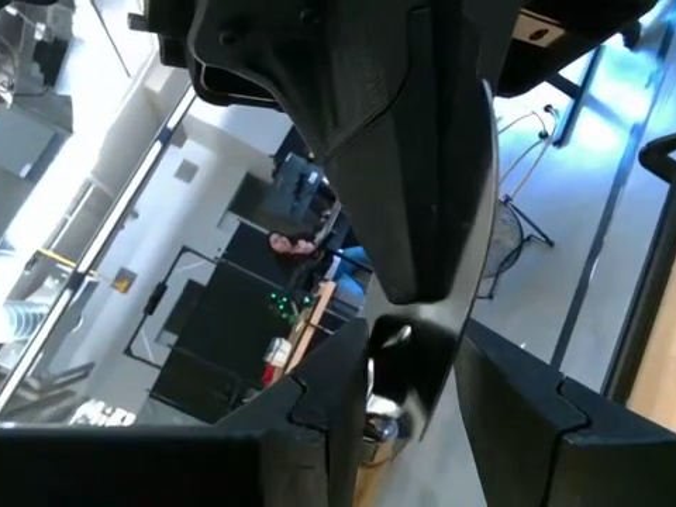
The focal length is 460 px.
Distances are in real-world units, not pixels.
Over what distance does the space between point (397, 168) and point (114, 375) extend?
4513 millimetres

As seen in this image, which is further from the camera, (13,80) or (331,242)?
(331,242)

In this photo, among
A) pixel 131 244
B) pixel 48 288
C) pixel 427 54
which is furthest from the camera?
pixel 131 244

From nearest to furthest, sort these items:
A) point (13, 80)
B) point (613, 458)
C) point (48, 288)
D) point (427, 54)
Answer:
point (613, 458), point (427, 54), point (13, 80), point (48, 288)

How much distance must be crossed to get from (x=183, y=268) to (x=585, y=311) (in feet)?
10.844

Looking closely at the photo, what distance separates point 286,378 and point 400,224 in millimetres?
37

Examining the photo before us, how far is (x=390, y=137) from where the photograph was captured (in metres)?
0.086

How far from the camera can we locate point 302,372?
0.248 ft

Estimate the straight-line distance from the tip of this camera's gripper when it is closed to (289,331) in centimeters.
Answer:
384.6

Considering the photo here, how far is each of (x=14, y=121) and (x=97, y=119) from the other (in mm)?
523

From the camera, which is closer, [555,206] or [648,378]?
[648,378]

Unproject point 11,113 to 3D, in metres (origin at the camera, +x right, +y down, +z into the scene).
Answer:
(-1.747, -0.753, 2.552)

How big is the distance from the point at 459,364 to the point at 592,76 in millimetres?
3592

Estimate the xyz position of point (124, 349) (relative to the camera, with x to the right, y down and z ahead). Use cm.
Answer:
(-180.8, 82.2, 397.5)

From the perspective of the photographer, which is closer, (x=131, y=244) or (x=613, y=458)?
(x=613, y=458)

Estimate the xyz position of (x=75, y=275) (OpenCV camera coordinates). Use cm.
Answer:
(-202.8, 17.0, 364.6)

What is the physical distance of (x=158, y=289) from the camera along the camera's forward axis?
4.057 metres

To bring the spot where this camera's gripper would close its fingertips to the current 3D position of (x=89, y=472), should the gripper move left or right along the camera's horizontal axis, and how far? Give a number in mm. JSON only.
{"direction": "left", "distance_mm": 37}

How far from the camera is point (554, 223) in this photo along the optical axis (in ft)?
8.460

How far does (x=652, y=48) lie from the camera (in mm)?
2467

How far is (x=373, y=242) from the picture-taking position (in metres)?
0.099

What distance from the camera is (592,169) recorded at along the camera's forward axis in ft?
8.130

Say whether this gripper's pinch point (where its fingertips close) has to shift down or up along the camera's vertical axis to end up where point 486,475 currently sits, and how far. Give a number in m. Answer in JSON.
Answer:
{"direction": "down", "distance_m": 0.021}

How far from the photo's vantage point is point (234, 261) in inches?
155.63

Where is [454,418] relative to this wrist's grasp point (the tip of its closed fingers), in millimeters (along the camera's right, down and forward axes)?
(668, 954, 2519)

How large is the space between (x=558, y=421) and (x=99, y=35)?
10.766 ft

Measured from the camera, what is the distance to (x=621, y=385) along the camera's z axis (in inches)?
18.22
